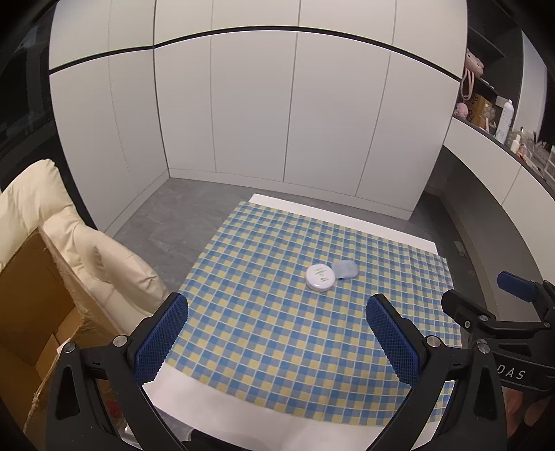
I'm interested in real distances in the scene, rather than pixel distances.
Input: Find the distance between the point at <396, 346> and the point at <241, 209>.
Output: That's roughly 19.3 inches.
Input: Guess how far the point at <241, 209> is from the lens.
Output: Depth: 20.8 inches.
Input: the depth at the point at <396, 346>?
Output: 2.8 inches or so.
